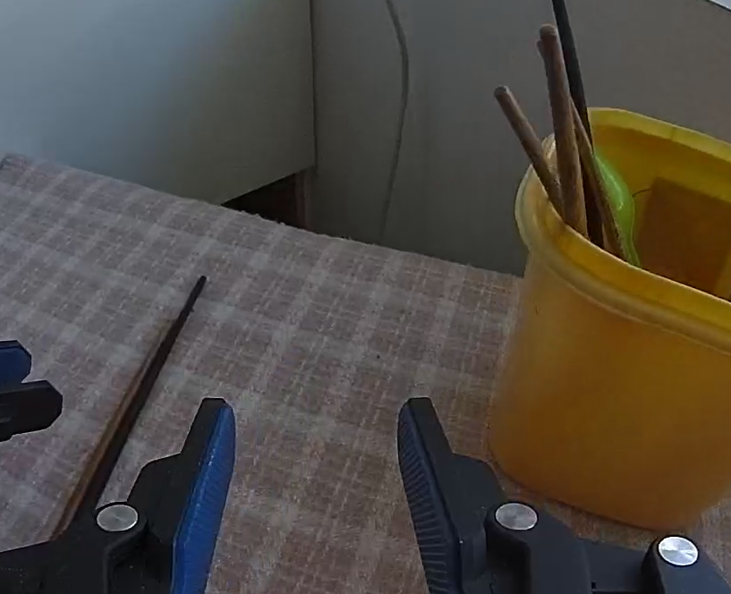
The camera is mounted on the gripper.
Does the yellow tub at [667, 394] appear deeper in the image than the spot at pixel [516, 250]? no
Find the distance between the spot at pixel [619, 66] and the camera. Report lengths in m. 0.304 meters
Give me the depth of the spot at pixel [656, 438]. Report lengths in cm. 16.7 centimeters
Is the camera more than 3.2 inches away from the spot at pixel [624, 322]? yes
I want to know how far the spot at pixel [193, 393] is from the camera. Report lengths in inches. 10.3 inches
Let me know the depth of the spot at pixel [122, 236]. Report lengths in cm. 34.1 centimeters
